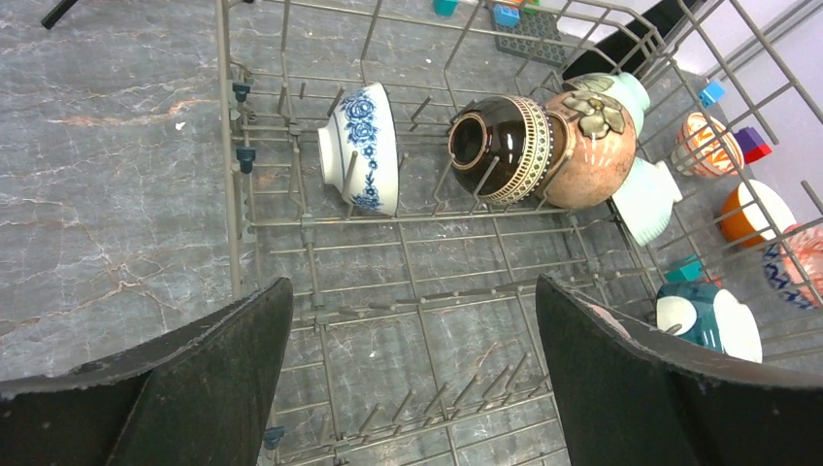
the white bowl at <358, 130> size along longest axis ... 9.5 cm
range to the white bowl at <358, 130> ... 32.8 cm
